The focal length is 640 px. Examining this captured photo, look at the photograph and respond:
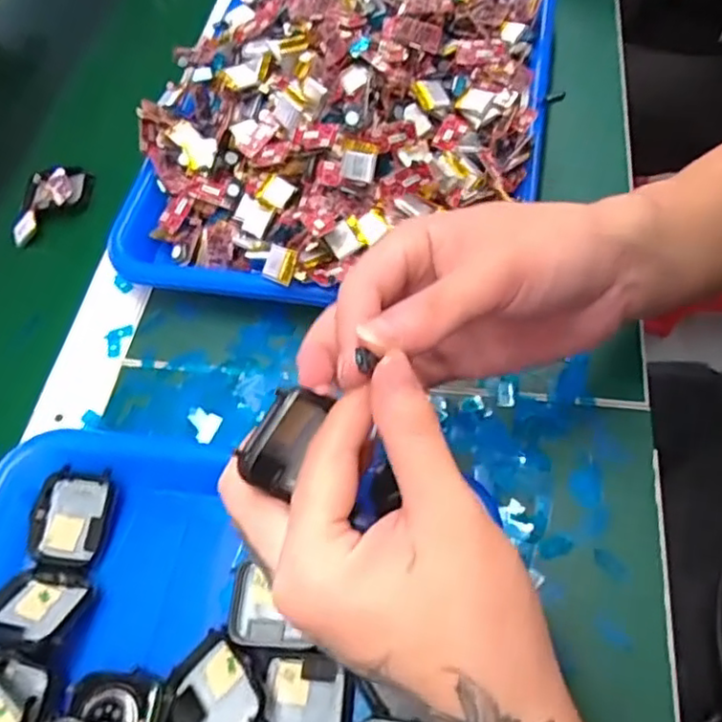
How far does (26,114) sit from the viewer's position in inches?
42.87

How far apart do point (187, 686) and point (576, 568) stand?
0.18 metres

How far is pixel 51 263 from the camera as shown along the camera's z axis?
17.36 inches

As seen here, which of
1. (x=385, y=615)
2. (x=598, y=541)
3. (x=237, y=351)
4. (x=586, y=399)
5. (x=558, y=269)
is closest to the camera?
(x=385, y=615)

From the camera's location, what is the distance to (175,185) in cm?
40.4

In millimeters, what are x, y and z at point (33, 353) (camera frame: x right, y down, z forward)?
(-206, -7, 425)

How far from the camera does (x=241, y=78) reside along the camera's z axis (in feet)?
1.31

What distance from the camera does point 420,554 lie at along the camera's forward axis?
0.20 meters

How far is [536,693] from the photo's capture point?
196 millimetres

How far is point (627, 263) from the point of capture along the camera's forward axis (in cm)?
25.2

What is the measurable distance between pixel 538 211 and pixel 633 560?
0.570 feet

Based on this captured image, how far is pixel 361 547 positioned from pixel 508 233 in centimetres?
12.6

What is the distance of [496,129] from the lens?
0.37 metres

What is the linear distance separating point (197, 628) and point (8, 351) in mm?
221

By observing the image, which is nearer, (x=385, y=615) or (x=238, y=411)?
(x=385, y=615)

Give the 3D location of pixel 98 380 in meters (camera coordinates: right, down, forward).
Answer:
(-0.150, 0.009, 0.386)

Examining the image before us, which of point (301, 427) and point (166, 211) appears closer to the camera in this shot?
point (301, 427)

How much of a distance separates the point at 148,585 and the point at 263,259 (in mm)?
176

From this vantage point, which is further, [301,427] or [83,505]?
[83,505]

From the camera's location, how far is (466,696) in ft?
0.64

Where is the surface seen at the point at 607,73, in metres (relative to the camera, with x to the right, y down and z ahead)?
(0.241, -0.282, 0.585)

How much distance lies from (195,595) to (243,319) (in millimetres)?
152

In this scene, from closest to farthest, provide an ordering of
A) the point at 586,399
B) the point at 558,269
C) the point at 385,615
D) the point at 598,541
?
the point at 385,615 < the point at 558,269 < the point at 598,541 < the point at 586,399
